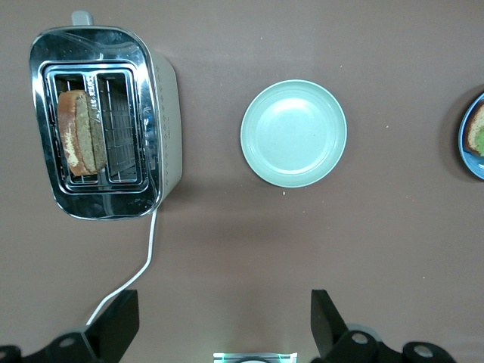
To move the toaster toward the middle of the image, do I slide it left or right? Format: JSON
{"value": "right"}
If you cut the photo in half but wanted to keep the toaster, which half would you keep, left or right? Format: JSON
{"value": "left"}
